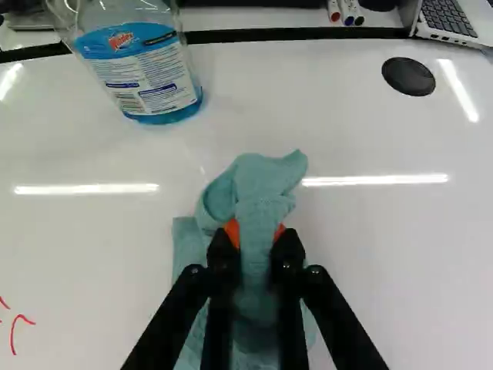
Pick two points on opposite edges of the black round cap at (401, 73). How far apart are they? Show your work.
Real span: about 9.0 cm
Edge pixels: (383, 64), (434, 89)
Apparent span = sqrt((434 - 383)^2 + (89 - 64)^2) = 57 px
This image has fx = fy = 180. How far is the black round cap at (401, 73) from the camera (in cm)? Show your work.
Distance = focal length * real span / apparent span = 180 * 9.0 / 57 = 28.4 cm
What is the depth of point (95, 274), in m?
0.190
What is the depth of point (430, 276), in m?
0.197
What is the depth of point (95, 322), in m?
0.175
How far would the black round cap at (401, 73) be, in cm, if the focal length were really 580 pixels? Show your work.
Distance = focal length * real span / apparent span = 580 * 9.0 / 57 = 91.6 cm
